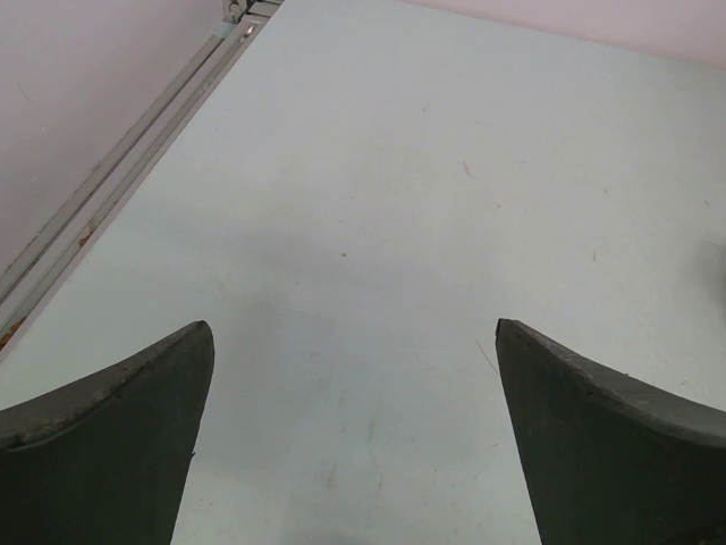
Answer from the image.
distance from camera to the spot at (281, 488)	8.5 inches
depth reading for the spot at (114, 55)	14.6 inches
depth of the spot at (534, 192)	13.6 inches
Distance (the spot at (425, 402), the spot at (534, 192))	7.1 inches
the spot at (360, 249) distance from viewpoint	11.8 inches
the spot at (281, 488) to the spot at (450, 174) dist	9.2 inches
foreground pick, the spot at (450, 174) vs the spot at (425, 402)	the spot at (425, 402)
